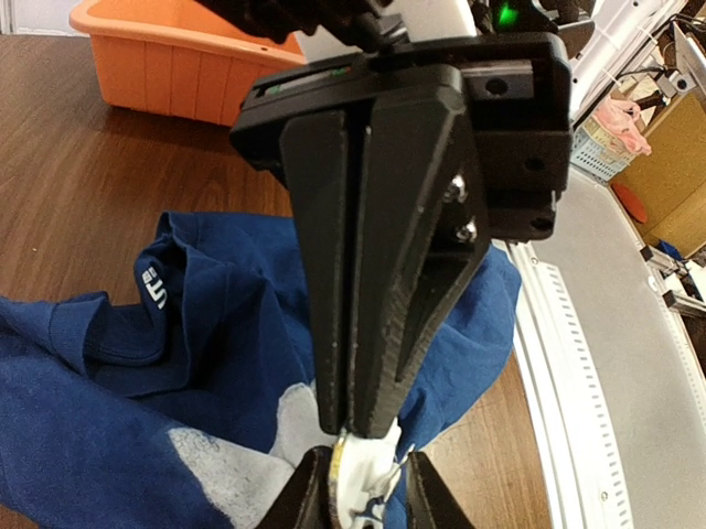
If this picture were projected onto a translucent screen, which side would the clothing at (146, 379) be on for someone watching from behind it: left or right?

right

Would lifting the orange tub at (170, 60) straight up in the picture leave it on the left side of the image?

yes

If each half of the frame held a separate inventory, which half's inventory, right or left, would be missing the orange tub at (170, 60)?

right

